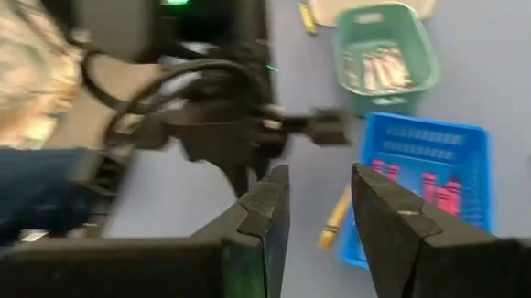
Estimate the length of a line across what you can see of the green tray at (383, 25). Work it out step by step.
True size: about 12.3 cm
Edges: (337, 68), (433, 54)
Size in the image = sqrt((433 - 337)^2 + (68 - 54)^2) = 97 px
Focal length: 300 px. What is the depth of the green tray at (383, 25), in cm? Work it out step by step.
Depth = focal length * true size / size in the image = 300 * 12.3 / 97 = 38.0 cm
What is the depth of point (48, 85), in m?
1.761
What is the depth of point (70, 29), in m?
2.042
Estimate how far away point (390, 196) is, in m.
0.078
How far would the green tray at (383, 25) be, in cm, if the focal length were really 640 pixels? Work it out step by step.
Depth = focal length * true size / size in the image = 640 * 12.3 / 97 = 81.2 cm
